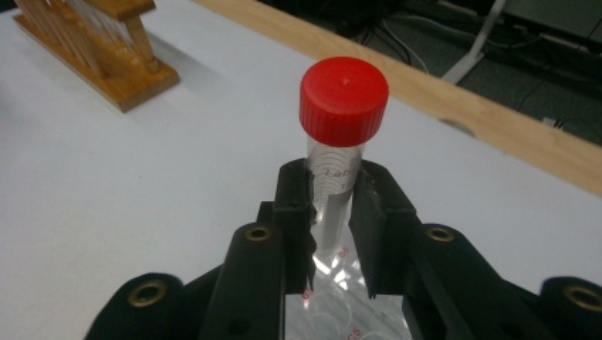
Q1. Which sits further from the lens, the spot at (x=355, y=84) or the spot at (x=433, y=46)?
A1. The spot at (x=433, y=46).

Q2. What's the difference between how far the spot at (x=435, y=74) is and how far the red-capped tube at pixel (x=338, y=150) is from the camera? No need to be exact.
A2. Approx. 1321 millimeters.

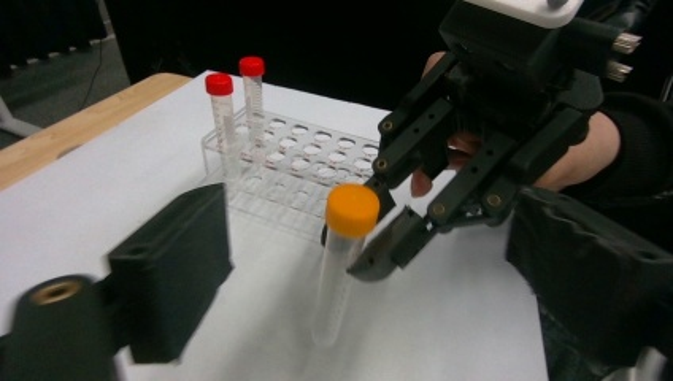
Q3. Which sits further from the lens, the spot at (x=48, y=94) or the tube at pixel (x=345, y=262)?
A3. The spot at (x=48, y=94).

Q4. What's the difference between how far the spot at (x=137, y=184) is and how far the spot at (x=335, y=257) is from the camera? No need to be exact.
A4. Approx. 207 millimeters.

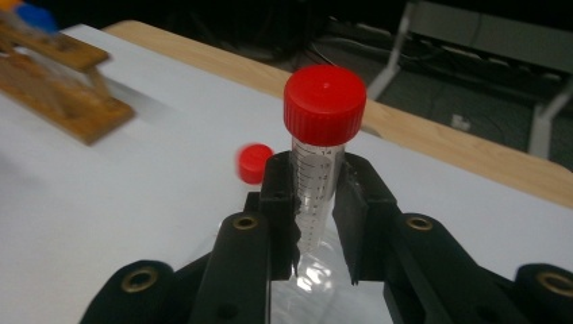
Q5. Which sits further from the lens, the spot at (x=272, y=215) or the spot at (x=447, y=143)?
A5. The spot at (x=447, y=143).

Q6. What's the difference between how far the spot at (x=515, y=85) is and how far the red-capped tube at pixel (x=318, y=162) is from the camera? No need to be exact.
A6. Approx. 1481 millimeters.

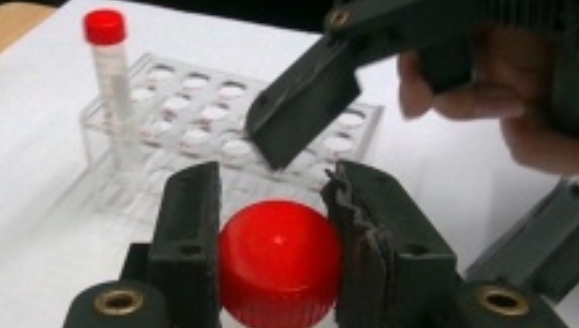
Q7. Which sits further from the lens, the spot at (x=270, y=128) or the red-capped tube at pixel (x=270, y=326)?
A7. The spot at (x=270, y=128).

Q8. What's the difference between how far the spot at (x=17, y=215) is and how far the spot at (x=458, y=109) is from the camera? No need to be exact.
A8. Approx. 125 millimeters.

